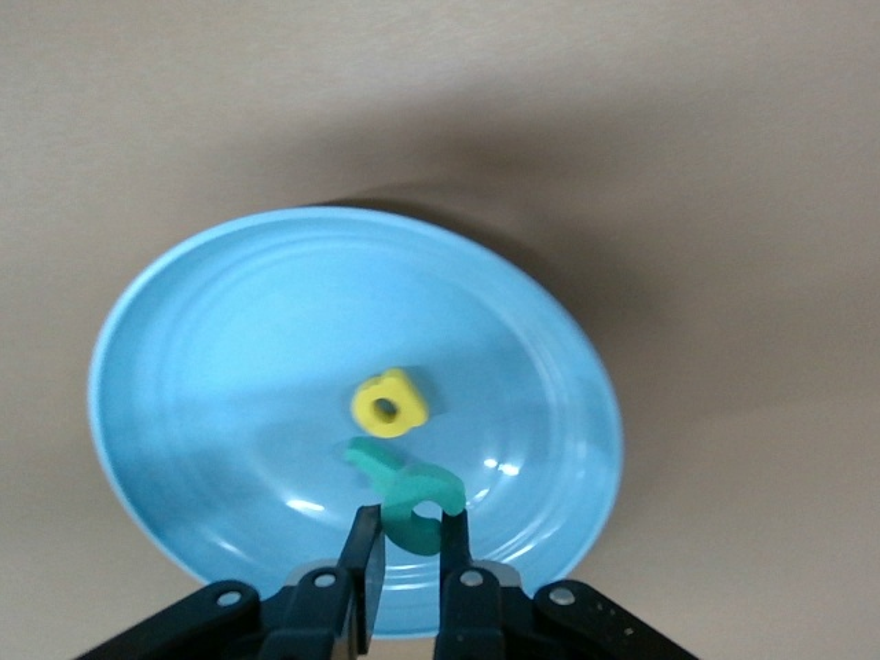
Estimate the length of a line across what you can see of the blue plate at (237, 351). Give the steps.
Actual size: about 18.6 cm
Edges: (89, 403), (612, 395)
Size in pixels = sqrt((612 - 89)^2 + (403 - 395)^2) = 523 px
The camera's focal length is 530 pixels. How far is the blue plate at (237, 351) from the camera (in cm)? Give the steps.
Depth = focal length * actual size / size in pixels = 530 * 18.6 / 523 = 18.8 cm
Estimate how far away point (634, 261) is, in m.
0.184
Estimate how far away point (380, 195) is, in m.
0.179
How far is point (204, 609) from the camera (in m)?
0.105
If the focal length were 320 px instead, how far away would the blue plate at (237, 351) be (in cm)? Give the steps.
Depth = focal length * actual size / size in pixels = 320 * 18.6 / 523 = 11.4 cm
